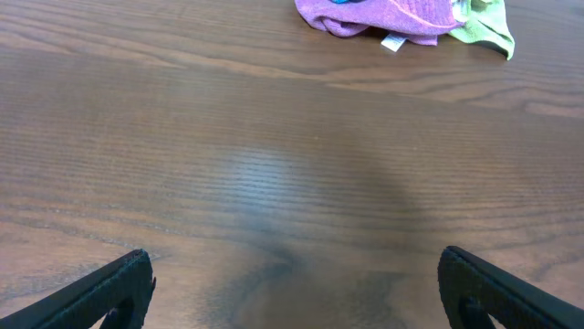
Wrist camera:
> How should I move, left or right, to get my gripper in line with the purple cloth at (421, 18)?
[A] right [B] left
A
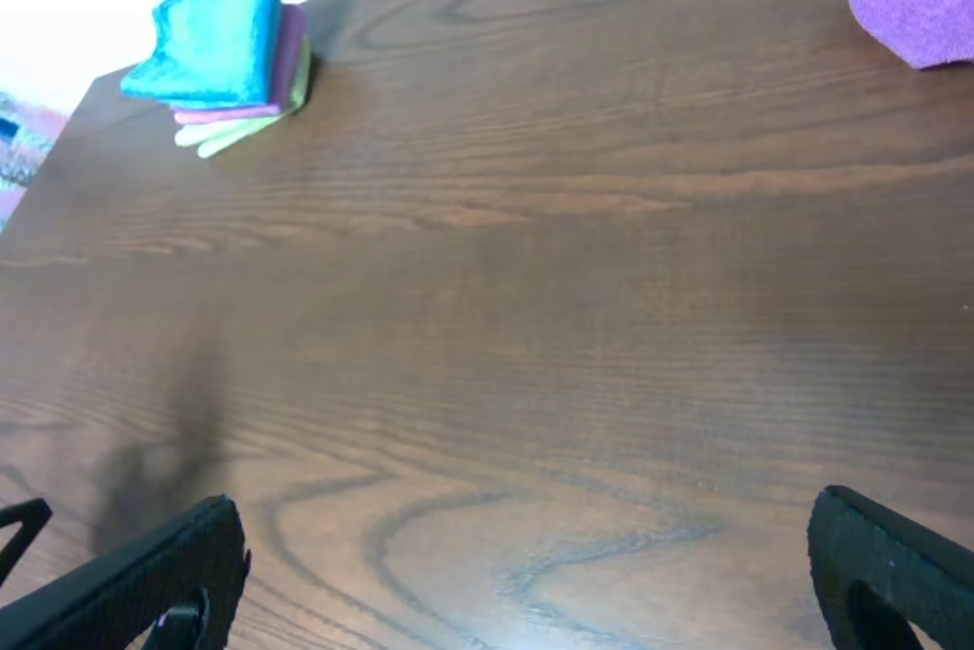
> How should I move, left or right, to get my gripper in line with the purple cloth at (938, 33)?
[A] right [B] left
A
